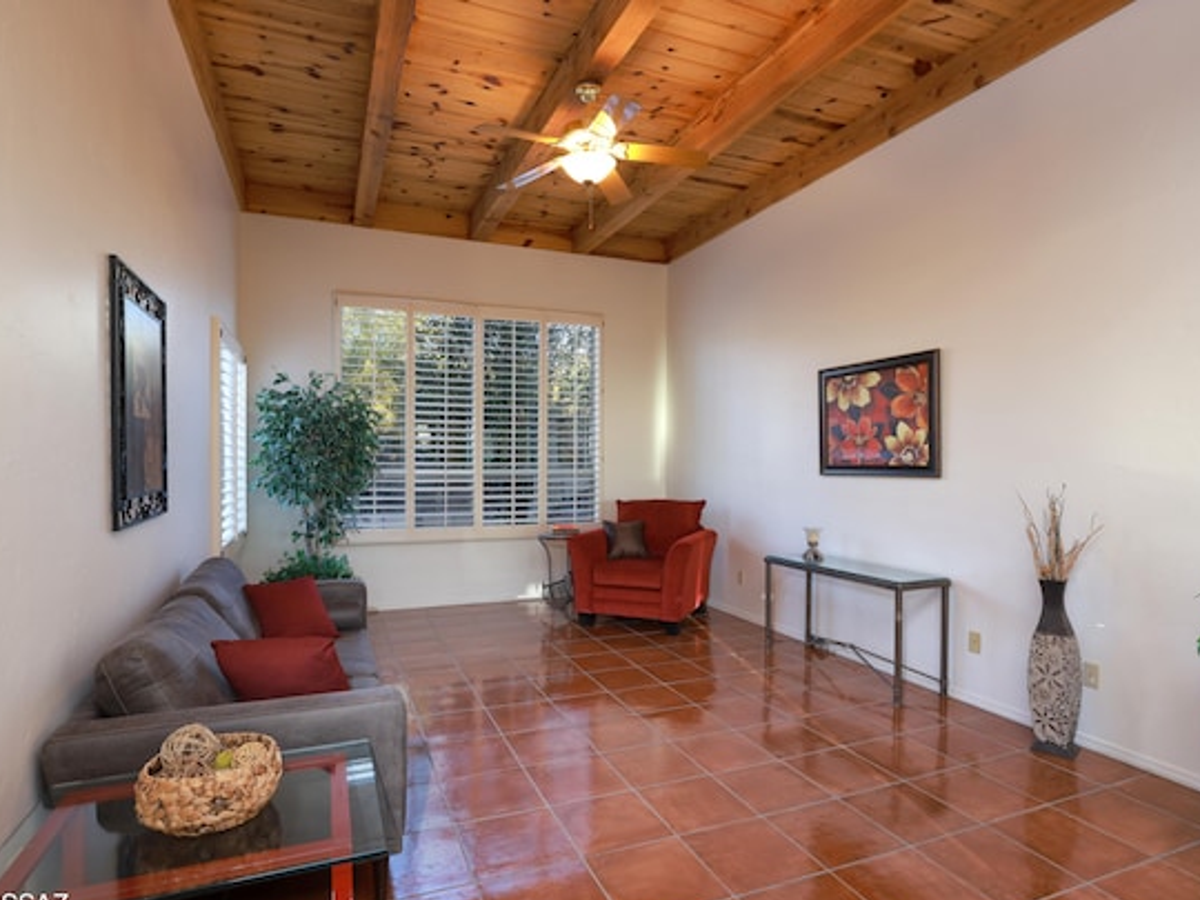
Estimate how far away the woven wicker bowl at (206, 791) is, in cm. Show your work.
Opposite edges: (134, 810), (283, 763)
Real size ≈ 34.3 cm
Apparent size = √((283 - 134)² + (810 - 763)²) = 156 px
Focal length ≈ 690 px
Depth = focal length · real size / apparent size = 690 · 34.3 / 156 = 151.7 cm
